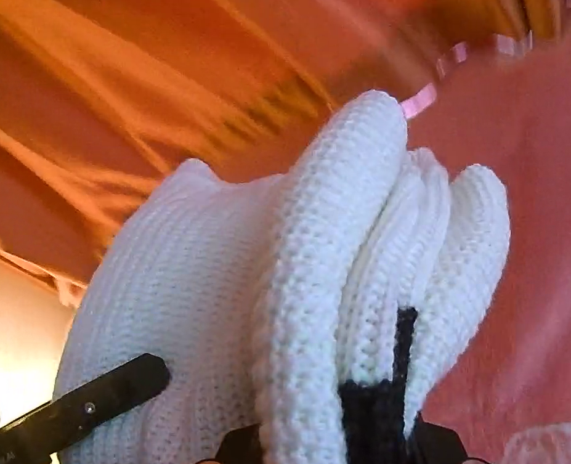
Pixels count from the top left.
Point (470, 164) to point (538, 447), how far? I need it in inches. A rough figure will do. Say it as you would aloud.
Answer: eight inches
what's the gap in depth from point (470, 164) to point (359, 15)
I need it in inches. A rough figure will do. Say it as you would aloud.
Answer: two inches
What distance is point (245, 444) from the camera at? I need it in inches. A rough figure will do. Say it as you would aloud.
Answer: four inches
